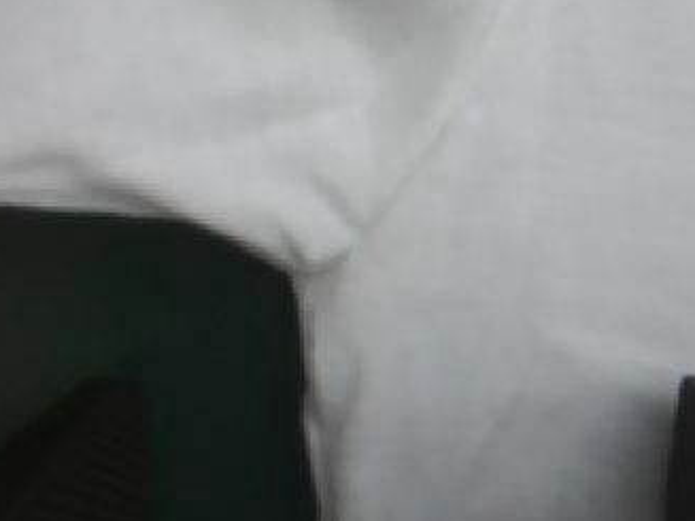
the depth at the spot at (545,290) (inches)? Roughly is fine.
It's about 5 in away.
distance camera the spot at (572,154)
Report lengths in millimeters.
125 mm or so.
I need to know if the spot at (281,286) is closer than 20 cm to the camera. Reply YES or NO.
YES.
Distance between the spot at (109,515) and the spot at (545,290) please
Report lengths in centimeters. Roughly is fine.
Best guess: 5 cm.
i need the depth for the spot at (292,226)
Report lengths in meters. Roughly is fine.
I'd say 0.12 m.
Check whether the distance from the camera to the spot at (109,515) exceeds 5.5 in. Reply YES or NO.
NO.
